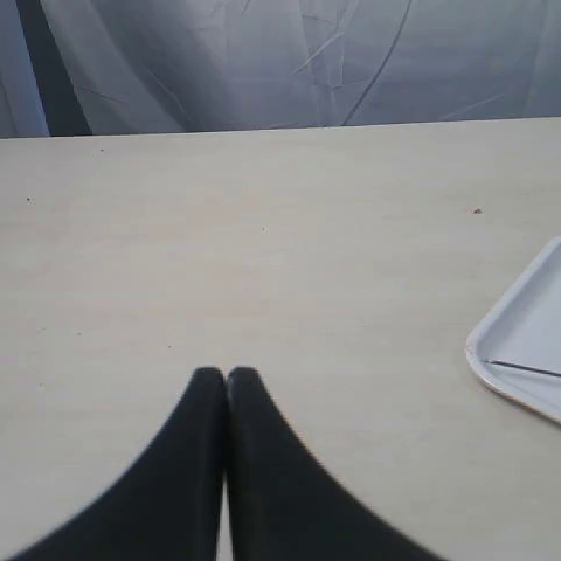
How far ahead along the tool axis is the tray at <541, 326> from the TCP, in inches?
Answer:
Approximately 8.9in.
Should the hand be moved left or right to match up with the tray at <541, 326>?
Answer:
Right, as far as I can tell.
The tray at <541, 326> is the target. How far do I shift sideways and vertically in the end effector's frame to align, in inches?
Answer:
Go 7.9in to the right and 3.9in down.
